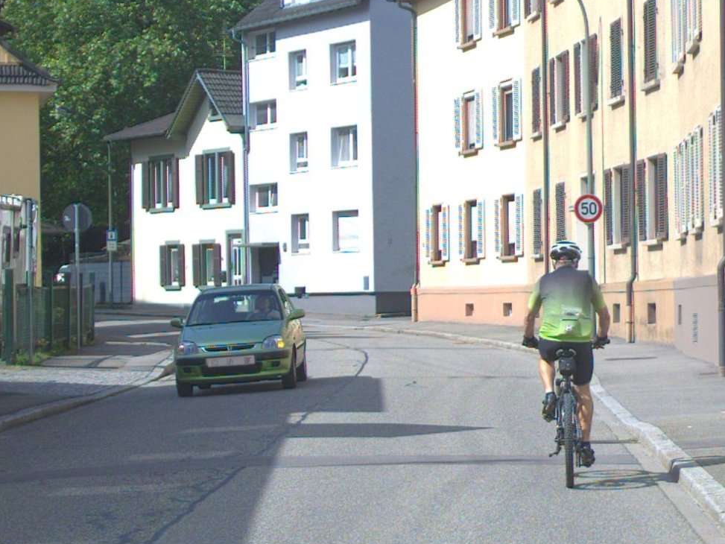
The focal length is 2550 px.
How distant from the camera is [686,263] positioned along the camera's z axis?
45.8m

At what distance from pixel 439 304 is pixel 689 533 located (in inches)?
2284

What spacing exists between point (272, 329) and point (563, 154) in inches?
1038

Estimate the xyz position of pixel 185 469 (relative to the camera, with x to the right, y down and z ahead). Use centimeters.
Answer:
(-138, 153, 1996)

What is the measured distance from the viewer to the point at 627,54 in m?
51.6

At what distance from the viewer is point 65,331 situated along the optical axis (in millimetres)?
47845

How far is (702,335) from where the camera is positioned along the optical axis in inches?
1700

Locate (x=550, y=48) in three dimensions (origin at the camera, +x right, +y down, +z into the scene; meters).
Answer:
(4.58, -5.41, 62.12)

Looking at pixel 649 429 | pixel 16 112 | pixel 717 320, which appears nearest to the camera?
pixel 649 429

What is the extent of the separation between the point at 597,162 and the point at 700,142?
1173 centimetres

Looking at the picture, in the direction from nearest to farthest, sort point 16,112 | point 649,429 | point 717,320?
point 649,429, point 717,320, point 16,112

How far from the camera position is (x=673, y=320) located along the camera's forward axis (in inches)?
1847

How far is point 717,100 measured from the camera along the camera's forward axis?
4016 cm

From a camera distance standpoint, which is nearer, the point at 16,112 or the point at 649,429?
the point at 649,429

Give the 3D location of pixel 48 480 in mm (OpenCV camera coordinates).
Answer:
(-2459, 1621, 20120)

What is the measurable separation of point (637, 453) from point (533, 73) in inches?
1698

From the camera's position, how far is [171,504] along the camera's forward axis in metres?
17.1

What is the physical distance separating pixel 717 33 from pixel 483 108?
28.3m

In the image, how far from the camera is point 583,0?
5699cm

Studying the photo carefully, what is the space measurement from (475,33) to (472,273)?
649 centimetres

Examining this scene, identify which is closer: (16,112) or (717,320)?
(717,320)

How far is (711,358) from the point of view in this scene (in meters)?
36.8
